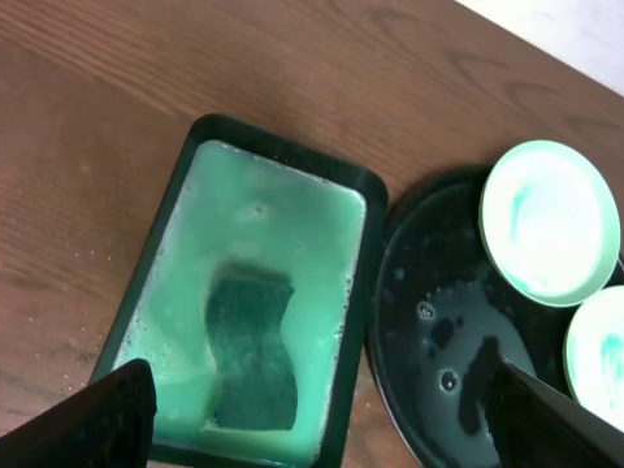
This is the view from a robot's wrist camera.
How far back from the lens is the surface at (55,267)?
33 centimeters
Less than 72 centimeters from the camera: is that where the surface at (412,447) is? Reply YES or NO.
YES
Distance from the surface at (384,365) to the surface at (623,118)?
54 centimeters
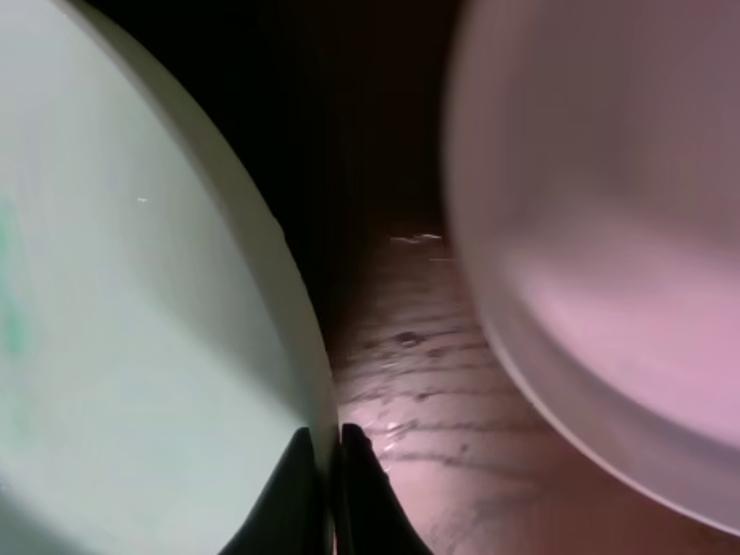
How far back from the lens is the surface at (127,363)?
14 centimeters
Less than 9.3 centimeters from the camera: is that where the surface at (627,12) is? Reply YES or NO.
NO
Distance from the surface at (127,363) to the surface at (110,264)?
3 centimeters
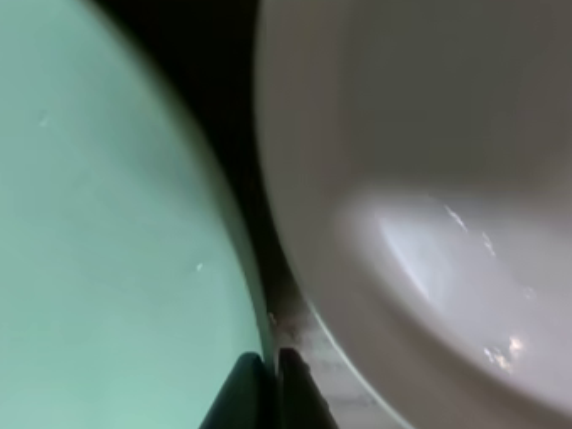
How far back from the lens is the surface at (463,340)?
13 centimeters
Less than 6 centimeters from the camera: is that where the surface at (181,134) is? Reply YES or NO.
NO
Distance from the surface at (247,225) to the surface at (360,9)?
5 centimeters
